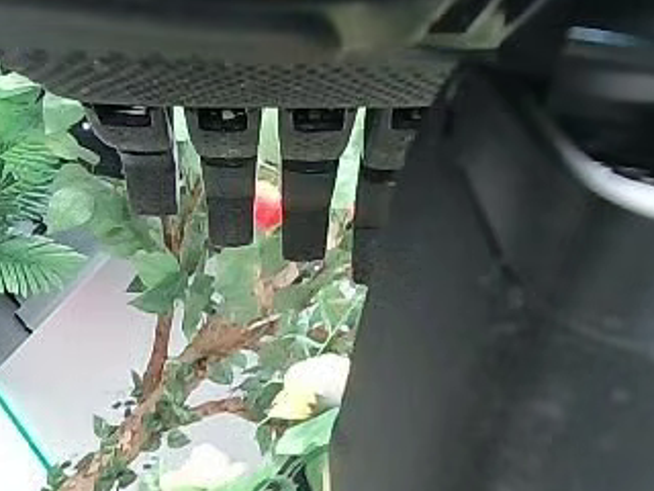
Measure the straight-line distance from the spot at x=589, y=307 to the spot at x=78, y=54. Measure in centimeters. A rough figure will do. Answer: 5cm
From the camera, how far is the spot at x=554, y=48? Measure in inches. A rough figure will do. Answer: 2in
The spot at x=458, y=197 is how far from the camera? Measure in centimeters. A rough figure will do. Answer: 6cm
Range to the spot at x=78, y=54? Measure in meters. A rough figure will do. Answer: 0.06m
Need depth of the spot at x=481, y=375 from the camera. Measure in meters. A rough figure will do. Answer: 0.06m
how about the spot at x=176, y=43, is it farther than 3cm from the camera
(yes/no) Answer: Yes
